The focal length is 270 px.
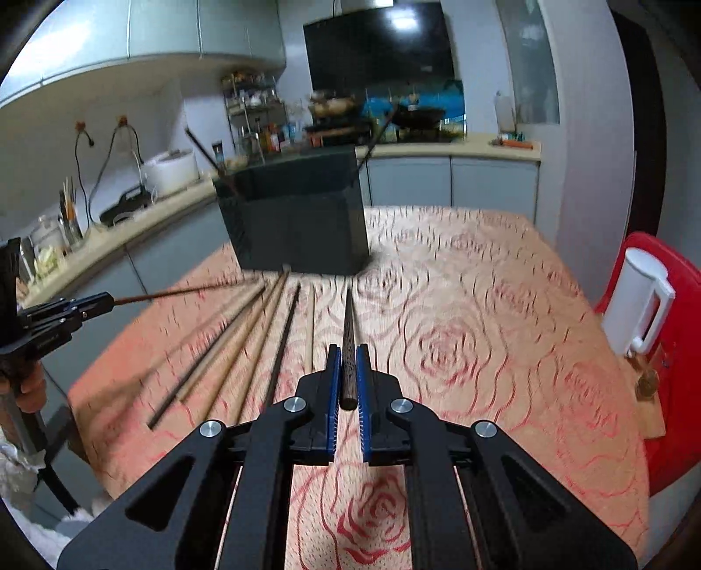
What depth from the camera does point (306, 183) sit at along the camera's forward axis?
0.346 m

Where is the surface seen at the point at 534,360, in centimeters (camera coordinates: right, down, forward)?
(16.9, 6.6, 19.6)

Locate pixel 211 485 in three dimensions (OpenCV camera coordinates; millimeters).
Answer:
(-31, 46, 44)

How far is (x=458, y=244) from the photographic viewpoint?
1.320ft

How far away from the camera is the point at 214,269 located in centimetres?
46.0

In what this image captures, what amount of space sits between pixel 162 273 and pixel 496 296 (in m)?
0.890

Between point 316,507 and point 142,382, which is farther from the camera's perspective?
point 142,382

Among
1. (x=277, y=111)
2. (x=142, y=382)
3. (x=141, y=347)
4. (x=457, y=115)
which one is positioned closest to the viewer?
(x=142, y=382)

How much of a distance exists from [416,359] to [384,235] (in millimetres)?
280

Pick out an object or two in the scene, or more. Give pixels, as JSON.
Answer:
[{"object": "dark wooden chopstick", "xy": [348, 347]}]

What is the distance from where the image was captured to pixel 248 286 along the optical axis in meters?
0.385

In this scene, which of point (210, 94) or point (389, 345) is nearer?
point (389, 345)

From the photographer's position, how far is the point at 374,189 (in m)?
1.152

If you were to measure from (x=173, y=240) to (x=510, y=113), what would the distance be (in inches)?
65.99

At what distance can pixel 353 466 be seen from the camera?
0.154 m

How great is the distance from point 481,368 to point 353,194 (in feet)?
0.814

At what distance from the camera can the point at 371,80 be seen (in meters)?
1.202

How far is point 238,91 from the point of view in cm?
115.0
